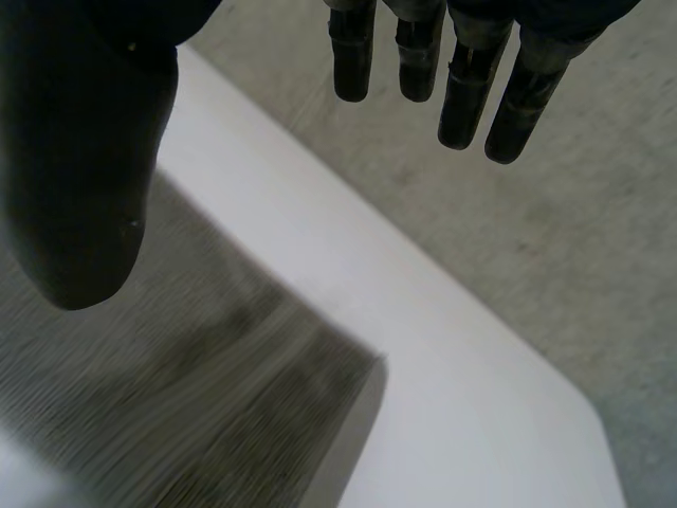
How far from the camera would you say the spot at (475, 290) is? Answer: 64.7 centimetres
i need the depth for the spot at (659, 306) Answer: 55.2 centimetres
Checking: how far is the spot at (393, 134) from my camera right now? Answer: 64.4 centimetres
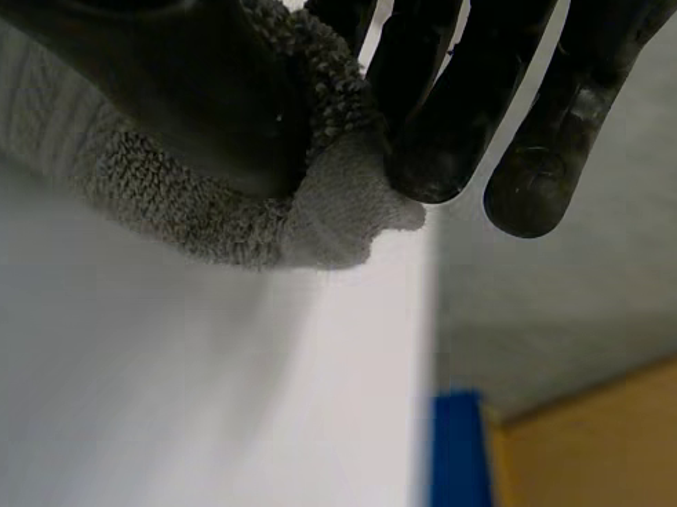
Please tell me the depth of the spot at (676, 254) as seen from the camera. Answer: 86.1 centimetres
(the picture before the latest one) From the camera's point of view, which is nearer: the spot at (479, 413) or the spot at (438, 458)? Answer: The spot at (438, 458)
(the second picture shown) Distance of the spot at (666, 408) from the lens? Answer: 99.4 centimetres
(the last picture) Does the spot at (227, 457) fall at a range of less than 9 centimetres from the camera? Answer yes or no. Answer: No
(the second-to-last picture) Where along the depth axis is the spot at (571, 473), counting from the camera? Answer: 41.4 centimetres
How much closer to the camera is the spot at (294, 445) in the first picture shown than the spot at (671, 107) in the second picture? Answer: 42.4 centimetres
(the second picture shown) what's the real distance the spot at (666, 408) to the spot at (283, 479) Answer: 102.1 centimetres
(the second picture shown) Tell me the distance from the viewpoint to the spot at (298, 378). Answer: 24.4 centimetres
